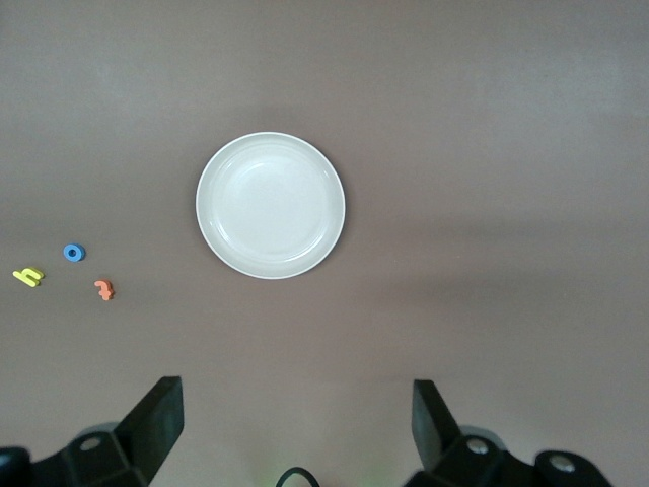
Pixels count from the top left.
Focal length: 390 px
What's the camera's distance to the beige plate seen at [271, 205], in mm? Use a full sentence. The depth of the beige plate seen at [271, 205] is 546 millimetres.
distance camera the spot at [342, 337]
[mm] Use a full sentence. Judging by eye, the spot at [342, 337] is 603 millimetres from the camera.
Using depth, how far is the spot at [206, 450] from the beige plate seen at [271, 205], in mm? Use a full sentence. The actual distance between the spot at [206, 450] and the beige plate seen at [271, 205] is close to 433 millimetres.
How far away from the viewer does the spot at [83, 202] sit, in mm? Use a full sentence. The z-distance from the camera to the spot at [83, 202] is 544 millimetres.
